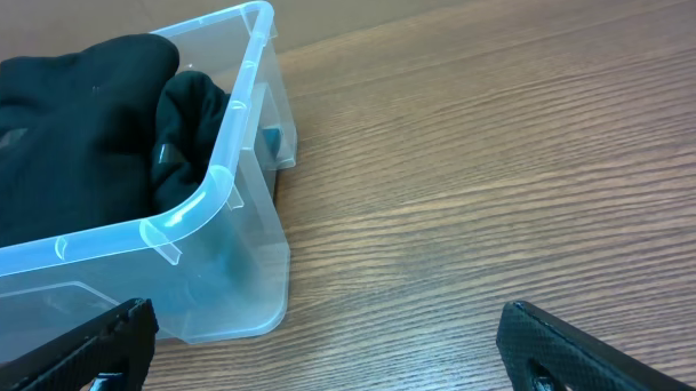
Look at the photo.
Distance from the fingertips to the black cloth @ x=62, y=183: 7.1 inches.
